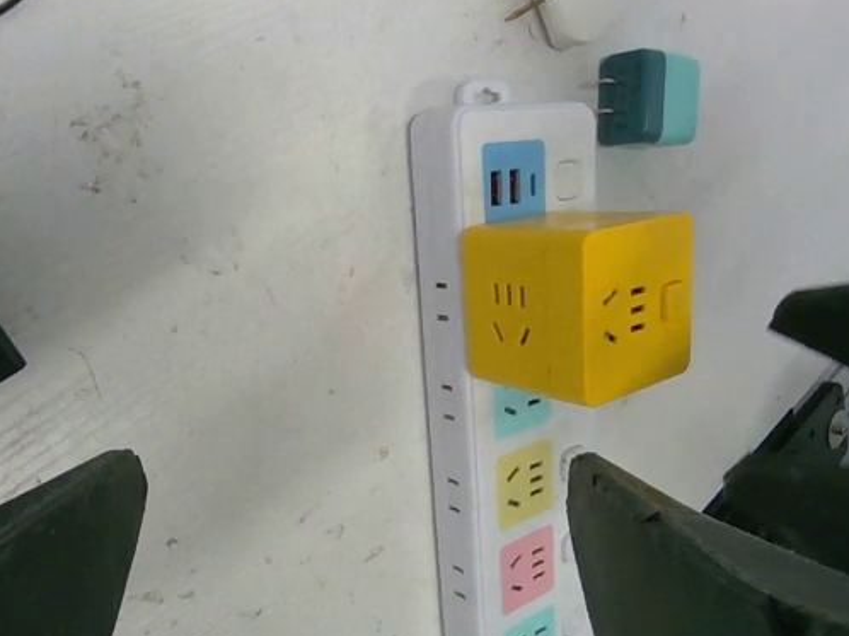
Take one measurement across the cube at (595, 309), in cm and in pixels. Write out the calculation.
Real size ~ 8.1 cm
Edges: (464, 309), (691, 309)
Size in the image = 691 - 464 = 227 px
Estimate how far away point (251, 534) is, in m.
0.281
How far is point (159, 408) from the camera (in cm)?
25.1
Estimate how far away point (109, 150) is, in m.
0.227
